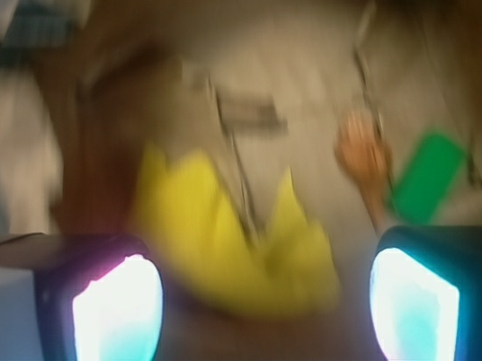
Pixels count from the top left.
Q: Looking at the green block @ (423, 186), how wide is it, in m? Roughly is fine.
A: ~0.03 m
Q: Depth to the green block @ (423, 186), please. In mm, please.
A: ~194 mm
